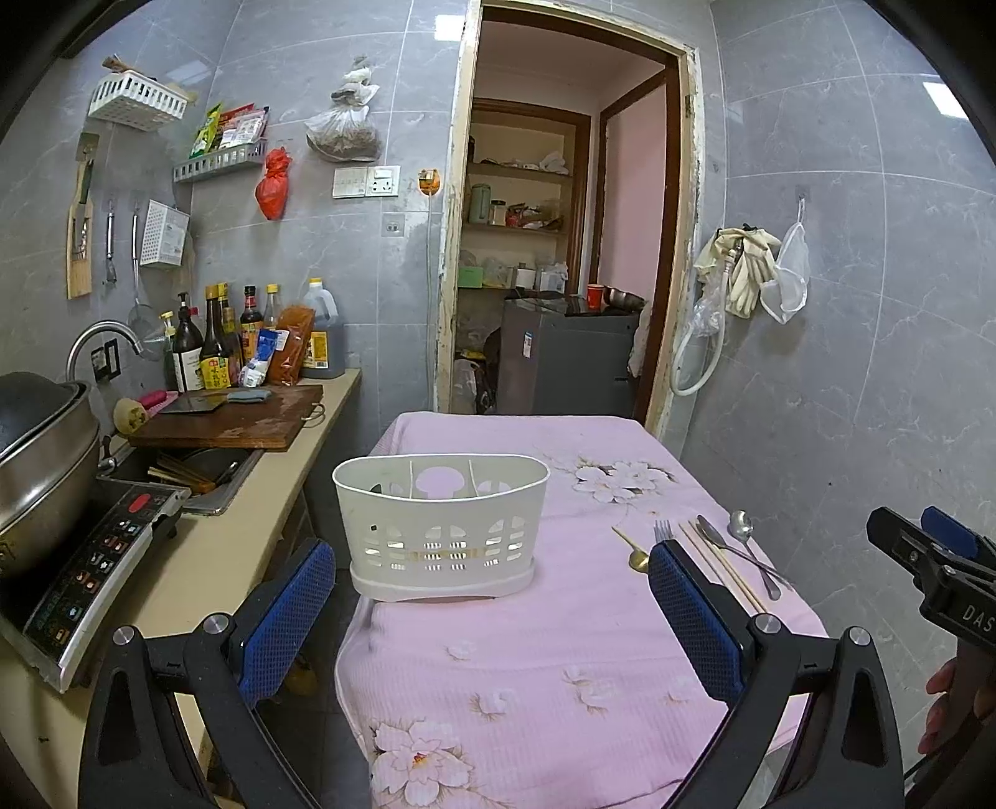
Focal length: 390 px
I need the white perforated utensil holder at (465, 537) at the gold spoon at (638, 560). Do I move it left or right in the picture? right
Would the robot find the white perforated utensil holder at (465, 537) narrow enough for its fingers, which open to 0.085 m? Yes or no? no
